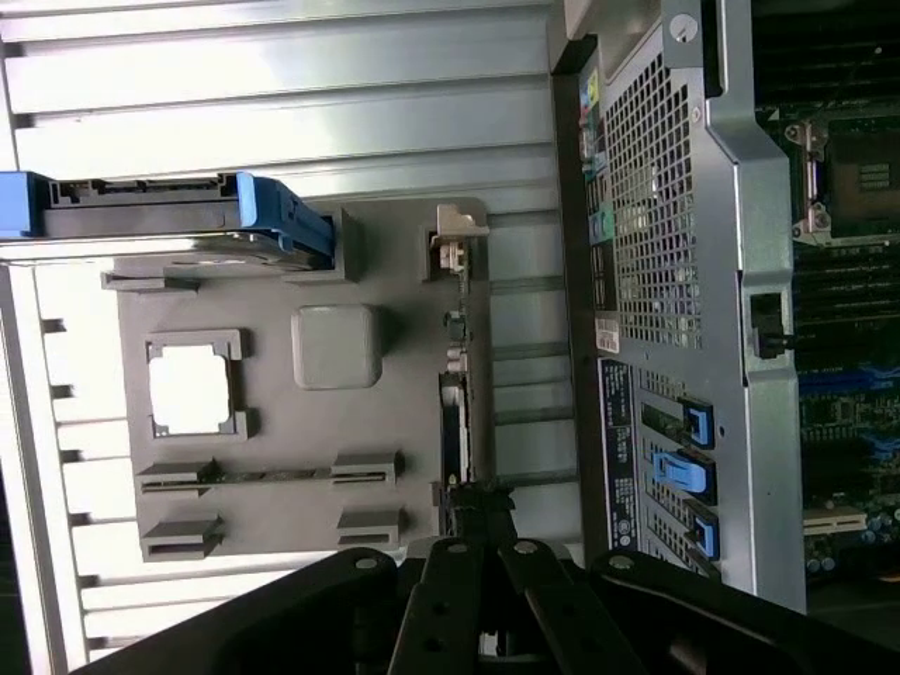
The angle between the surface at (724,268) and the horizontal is 87 degrees.
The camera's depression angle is 86 degrees.
